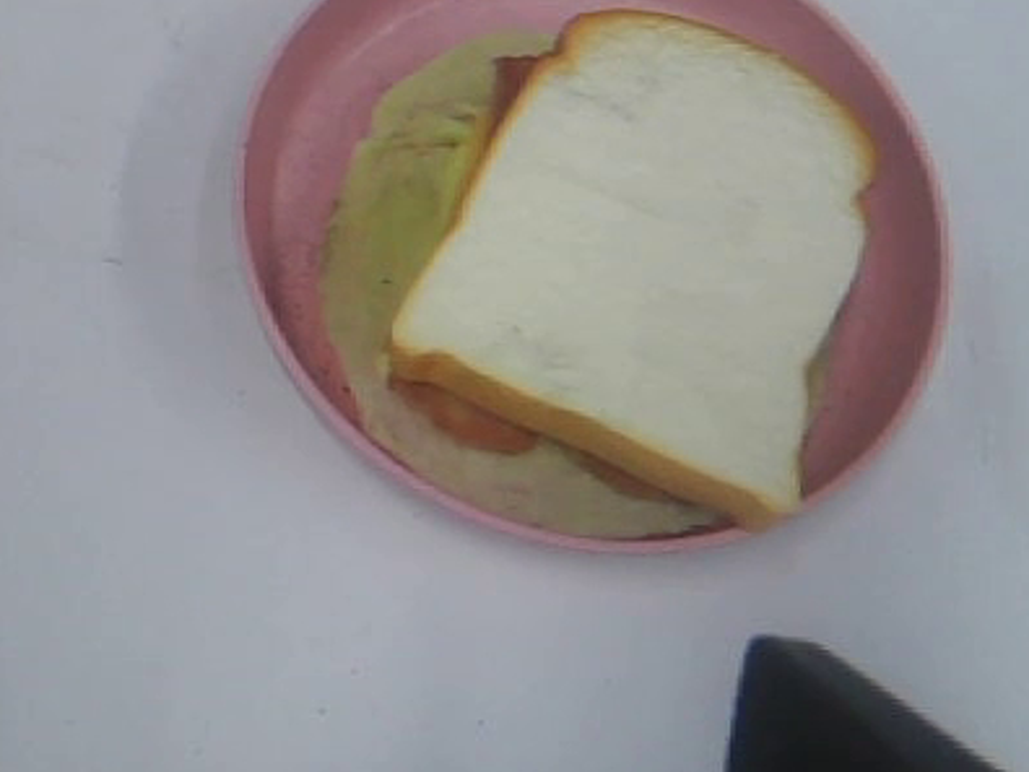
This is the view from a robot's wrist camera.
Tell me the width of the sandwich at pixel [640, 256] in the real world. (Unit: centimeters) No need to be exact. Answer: About 14 centimeters
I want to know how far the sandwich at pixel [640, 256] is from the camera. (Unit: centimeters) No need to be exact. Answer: About 34 centimeters
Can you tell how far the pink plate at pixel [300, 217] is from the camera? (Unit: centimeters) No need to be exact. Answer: About 39 centimeters
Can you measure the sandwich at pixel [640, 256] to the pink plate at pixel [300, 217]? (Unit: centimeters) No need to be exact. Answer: About 10 centimeters
